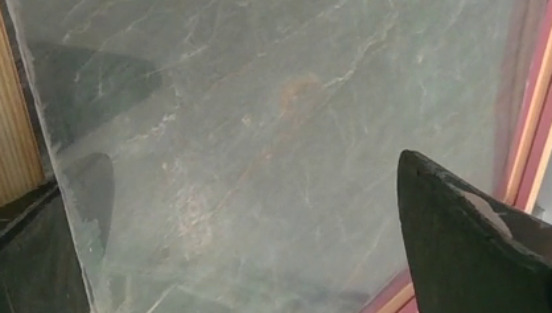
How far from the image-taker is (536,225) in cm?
9.9

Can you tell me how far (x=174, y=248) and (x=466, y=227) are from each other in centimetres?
12.0

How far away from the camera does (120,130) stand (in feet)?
0.518

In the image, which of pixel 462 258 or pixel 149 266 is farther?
pixel 149 266

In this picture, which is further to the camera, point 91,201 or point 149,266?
point 149,266

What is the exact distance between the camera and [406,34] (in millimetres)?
237

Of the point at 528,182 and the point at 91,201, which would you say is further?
the point at 528,182

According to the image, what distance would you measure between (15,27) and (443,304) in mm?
108

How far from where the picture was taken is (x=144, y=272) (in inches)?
7.59

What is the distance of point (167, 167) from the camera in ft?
0.582

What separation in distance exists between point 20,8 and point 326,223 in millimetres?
174

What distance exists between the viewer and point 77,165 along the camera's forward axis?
0.153 meters

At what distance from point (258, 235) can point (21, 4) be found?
0.135 m

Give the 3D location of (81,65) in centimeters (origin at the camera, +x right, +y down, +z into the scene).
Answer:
(-4.9, -2.3, 13.9)

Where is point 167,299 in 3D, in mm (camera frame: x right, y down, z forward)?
(-39, 50, 208)

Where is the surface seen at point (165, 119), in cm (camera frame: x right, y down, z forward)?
(-3.3, -1.1, 16.7)

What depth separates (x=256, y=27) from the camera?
175mm

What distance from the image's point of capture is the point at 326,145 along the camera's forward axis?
0.234 metres

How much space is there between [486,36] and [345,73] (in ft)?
0.364

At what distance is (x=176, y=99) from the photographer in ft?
0.546

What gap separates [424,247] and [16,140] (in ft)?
0.297

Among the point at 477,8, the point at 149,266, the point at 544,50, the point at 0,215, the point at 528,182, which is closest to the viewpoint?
the point at 0,215

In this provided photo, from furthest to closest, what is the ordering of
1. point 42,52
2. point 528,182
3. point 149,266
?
point 528,182
point 149,266
point 42,52
